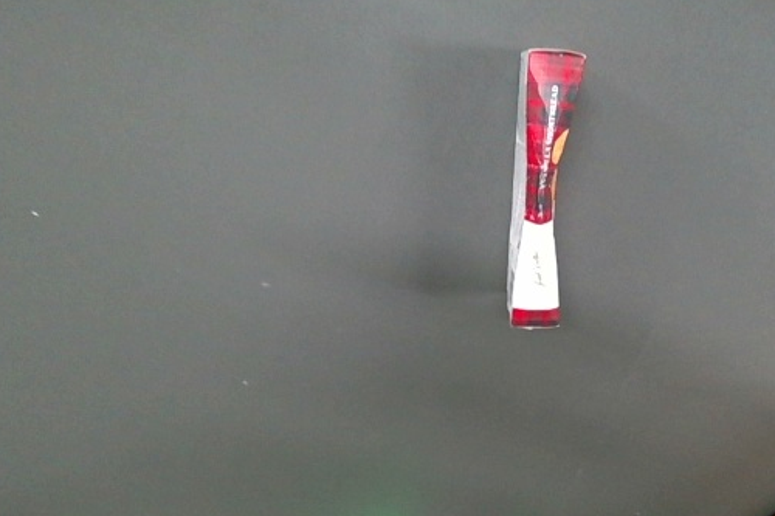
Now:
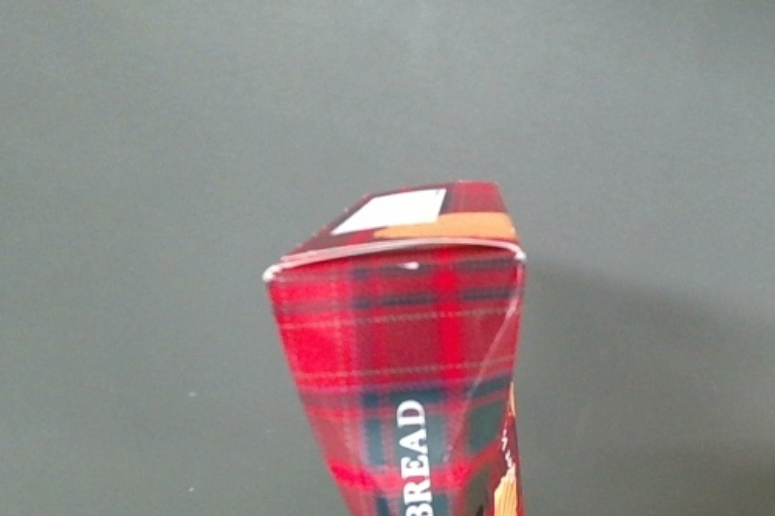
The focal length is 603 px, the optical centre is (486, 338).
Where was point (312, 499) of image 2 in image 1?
[368, 405]
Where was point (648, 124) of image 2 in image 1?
[762, 76]
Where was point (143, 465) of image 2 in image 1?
[196, 356]
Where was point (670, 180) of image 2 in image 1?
[769, 132]
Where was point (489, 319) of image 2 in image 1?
moved
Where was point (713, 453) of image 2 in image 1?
[751, 391]
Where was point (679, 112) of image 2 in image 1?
out of view
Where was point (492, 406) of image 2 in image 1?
moved
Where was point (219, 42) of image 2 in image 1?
out of view
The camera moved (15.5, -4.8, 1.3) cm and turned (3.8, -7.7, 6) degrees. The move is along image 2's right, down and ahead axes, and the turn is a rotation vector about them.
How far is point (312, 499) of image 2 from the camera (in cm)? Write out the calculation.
Same point in image 1: (368, 405)
Lens distortion: small
Without the rotation = (368, 405) rotated by (-3.8, 7.7, -6) degrees = (459, 452)
Shift in x = 459 − 312 = 147 px
Pixels from centre = 459 − 486 = -27 px
Depth = (focal length × move right − pixels from centre × move ahead) / shift = (603 × 15.5 − (-27) × 1.3) / 147 = (9346.5 − (-35.1)) / 147 = 9381.6 / 147 = 63.8 cm
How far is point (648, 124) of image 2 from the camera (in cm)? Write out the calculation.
Same point in image 1: (762, 76)
Lens distortion: small
Without the rotation = (762, 76) rotated by (-3.8, 7.7, -6) degrees = (828, 73)
Shift in x = 828 − 648 = 180 px
Pixels from centre = 828 − 486 = 342 px
Depth = (focal length × move right − pixels from centre × move ahead) / shift = (603 × 15.5 − 342 × 1.3) / 180 = (9346.5 − 444.6) / 180 = 8901.9 / 180 = 49.5 cm
